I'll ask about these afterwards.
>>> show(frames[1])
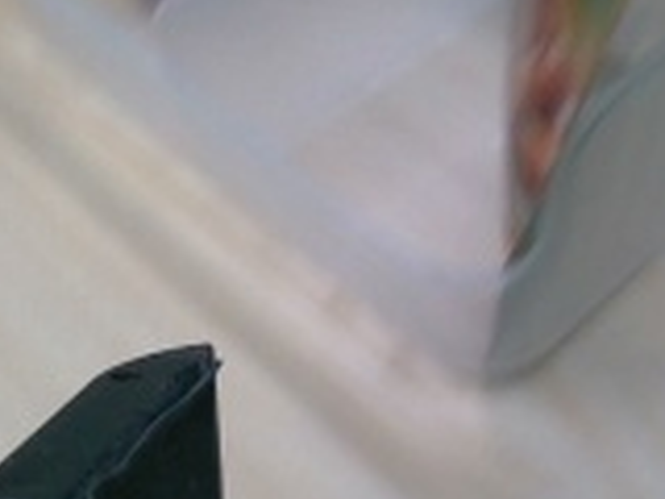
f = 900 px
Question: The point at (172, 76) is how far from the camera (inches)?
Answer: 9.0

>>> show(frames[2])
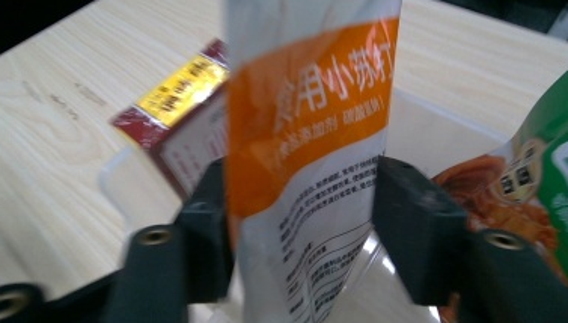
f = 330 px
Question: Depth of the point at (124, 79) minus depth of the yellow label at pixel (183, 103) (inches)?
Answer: 7.6

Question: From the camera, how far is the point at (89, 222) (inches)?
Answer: 9.4

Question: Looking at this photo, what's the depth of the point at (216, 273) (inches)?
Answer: 2.9

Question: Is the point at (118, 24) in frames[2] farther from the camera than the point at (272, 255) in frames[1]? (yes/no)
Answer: Yes

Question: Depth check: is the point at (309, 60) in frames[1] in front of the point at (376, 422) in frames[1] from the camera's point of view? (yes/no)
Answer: No

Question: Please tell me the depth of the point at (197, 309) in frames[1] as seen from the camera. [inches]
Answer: 9.7

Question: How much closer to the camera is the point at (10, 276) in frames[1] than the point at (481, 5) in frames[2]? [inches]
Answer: 42.8

